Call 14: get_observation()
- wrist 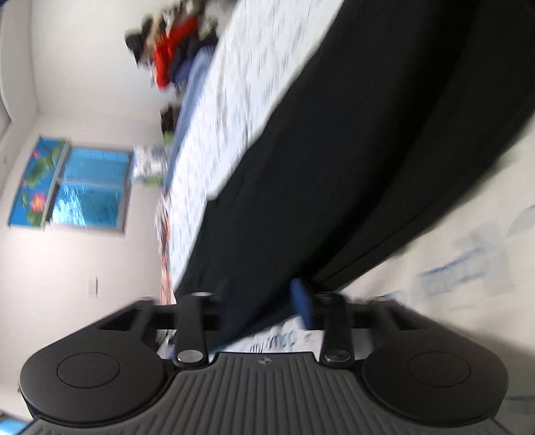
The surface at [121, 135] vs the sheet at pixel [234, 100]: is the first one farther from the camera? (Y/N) Y
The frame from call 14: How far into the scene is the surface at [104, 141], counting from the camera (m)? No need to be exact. 2.6 metres
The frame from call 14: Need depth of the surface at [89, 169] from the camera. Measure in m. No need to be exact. 2.5 metres
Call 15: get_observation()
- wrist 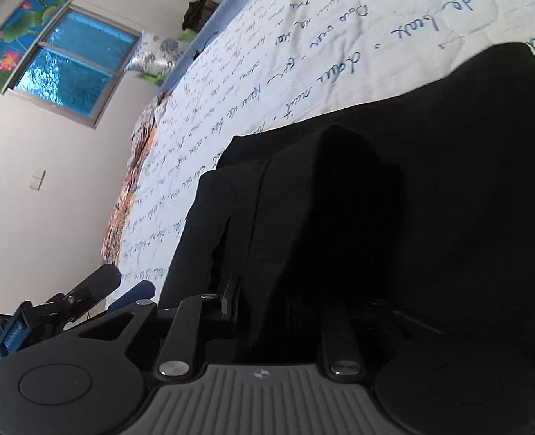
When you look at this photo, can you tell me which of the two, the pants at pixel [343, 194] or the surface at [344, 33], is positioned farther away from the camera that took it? the surface at [344, 33]
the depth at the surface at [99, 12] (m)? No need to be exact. 2.1 metres
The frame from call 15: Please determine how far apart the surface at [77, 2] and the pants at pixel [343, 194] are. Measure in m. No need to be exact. 3.6 metres
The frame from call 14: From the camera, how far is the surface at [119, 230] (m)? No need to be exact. 2.4 metres
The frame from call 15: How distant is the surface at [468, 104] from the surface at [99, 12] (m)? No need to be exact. 3.4 metres
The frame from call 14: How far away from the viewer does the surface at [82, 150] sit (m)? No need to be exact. 2.5 metres
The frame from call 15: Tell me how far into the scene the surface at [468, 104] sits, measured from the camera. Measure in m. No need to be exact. 0.1 metres
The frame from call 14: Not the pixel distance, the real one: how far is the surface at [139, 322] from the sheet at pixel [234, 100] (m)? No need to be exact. 0.4 metres
